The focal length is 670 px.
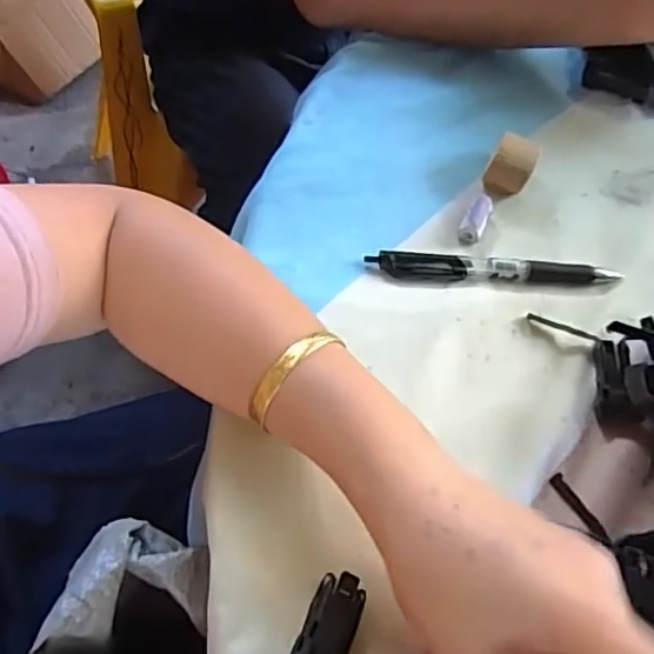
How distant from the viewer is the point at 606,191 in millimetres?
451

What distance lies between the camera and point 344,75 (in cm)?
48.5

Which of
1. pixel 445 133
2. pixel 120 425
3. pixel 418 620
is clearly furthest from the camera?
pixel 120 425

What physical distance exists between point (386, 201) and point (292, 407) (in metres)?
0.18

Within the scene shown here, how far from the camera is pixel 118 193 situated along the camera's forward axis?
0.35 meters

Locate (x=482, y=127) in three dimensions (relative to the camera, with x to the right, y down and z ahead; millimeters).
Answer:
(104, -137, 459)

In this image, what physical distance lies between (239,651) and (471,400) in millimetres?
163

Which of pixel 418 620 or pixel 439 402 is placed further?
pixel 439 402

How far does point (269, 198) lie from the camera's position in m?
0.41

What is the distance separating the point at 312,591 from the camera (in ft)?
0.97

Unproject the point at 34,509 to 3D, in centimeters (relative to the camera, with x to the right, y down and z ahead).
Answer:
(-22.5, 13.9, 50.5)

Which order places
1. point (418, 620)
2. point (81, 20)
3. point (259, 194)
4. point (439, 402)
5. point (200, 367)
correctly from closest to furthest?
point (418, 620) → point (200, 367) → point (439, 402) → point (259, 194) → point (81, 20)

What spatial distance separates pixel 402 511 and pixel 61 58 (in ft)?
5.33

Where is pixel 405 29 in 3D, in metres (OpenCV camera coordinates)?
(0.058, -0.226, 0.500)

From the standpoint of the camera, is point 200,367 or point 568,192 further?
point 568,192

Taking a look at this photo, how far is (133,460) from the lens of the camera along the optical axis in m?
0.56

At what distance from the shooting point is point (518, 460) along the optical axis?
34.5 cm

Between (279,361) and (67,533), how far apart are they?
31.0 centimetres

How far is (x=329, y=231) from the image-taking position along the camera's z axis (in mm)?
398

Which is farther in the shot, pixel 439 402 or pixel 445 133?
pixel 445 133

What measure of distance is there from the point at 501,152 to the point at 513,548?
262 millimetres

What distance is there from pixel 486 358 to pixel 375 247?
0.287ft

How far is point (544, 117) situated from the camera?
47.7cm
